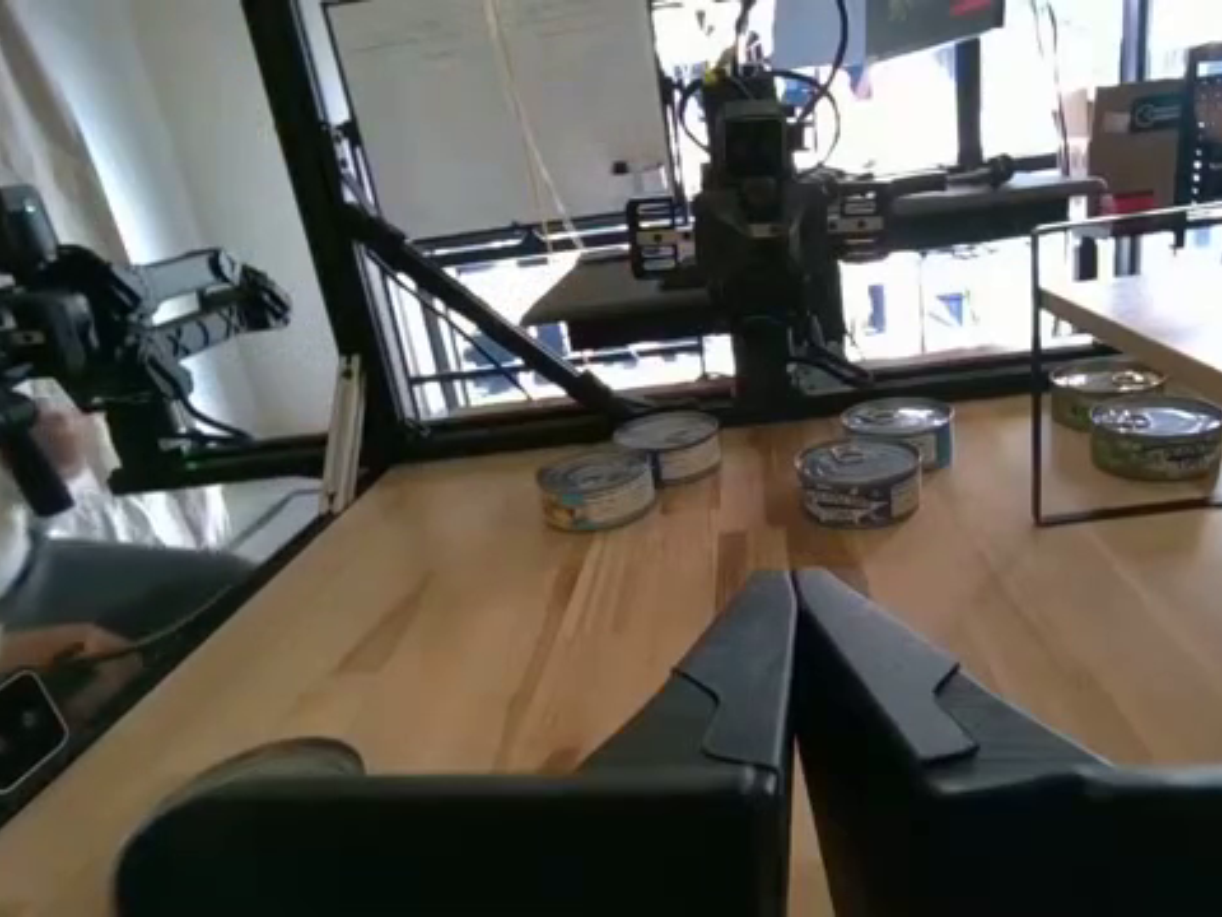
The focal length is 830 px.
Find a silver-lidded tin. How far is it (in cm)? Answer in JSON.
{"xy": [861, 472], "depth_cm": 55.3}
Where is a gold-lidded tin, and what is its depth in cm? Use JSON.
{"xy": [1098, 380], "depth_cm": 65.1}
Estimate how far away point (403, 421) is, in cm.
77.0
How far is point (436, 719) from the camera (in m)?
0.400
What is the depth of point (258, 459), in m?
0.787
